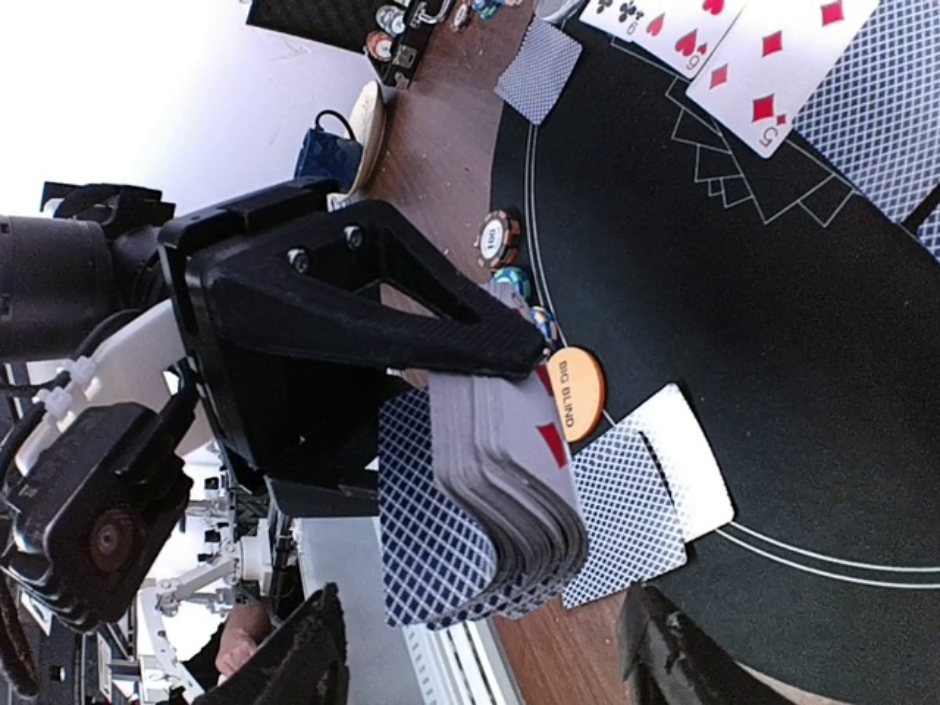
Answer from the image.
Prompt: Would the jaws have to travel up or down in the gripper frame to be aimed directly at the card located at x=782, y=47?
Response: For pointing at the card located at x=782, y=47, the required vertical shift in the gripper's own frame is up.

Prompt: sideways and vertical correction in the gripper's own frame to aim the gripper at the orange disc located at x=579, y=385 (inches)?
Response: The gripper should go 1.9 inches right and 1.1 inches down.

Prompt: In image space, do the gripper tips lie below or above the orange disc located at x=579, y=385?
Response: In the image, the gripper tips are below the orange disc located at x=579, y=385.

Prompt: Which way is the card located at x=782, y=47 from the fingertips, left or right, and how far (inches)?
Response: Estimate: 4.8 inches right.

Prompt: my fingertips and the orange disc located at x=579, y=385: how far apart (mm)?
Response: Estimated at 165 millimeters.

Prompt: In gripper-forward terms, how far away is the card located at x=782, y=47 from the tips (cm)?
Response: 12.4 centimeters more.

